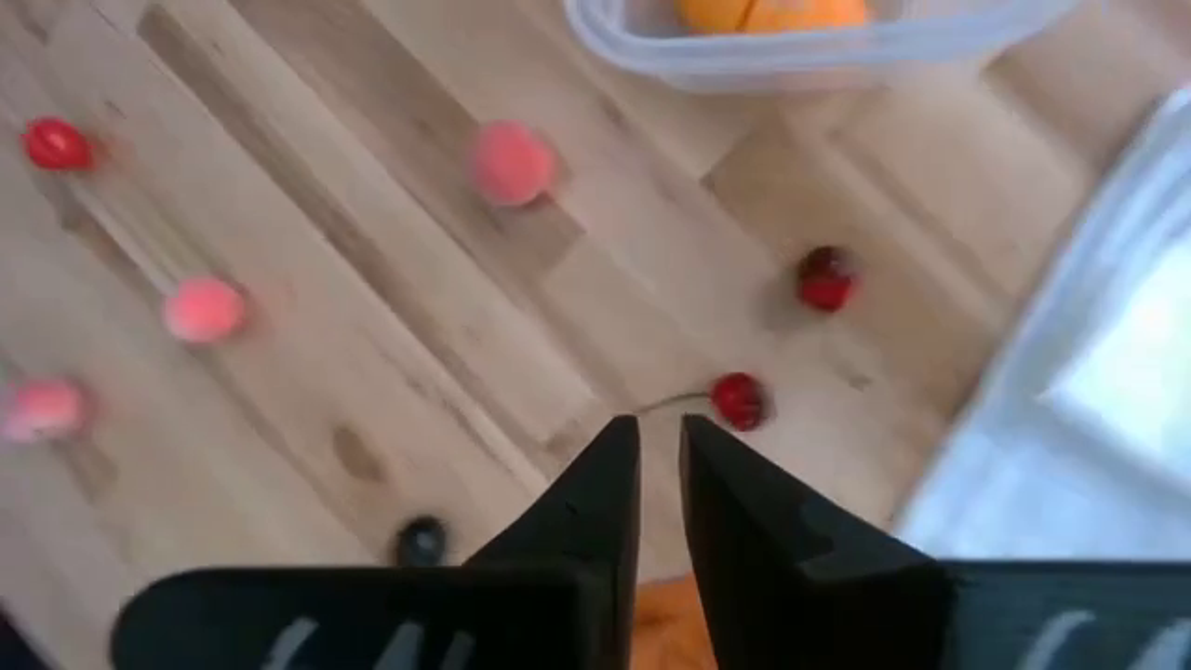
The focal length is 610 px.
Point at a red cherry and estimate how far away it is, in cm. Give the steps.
Location: (56, 142)
Opposite edges: (58, 120), (58, 170)
Apparent size = 170 − 120 = 50 px
Real size ≈ 2.3 cm
Depth = focal length × real size ÷ apparent size = 610 × 2.3 ÷ 50 = 28.1 cm
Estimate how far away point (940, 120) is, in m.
0.21
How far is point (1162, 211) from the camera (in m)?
0.19
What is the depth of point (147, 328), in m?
0.30
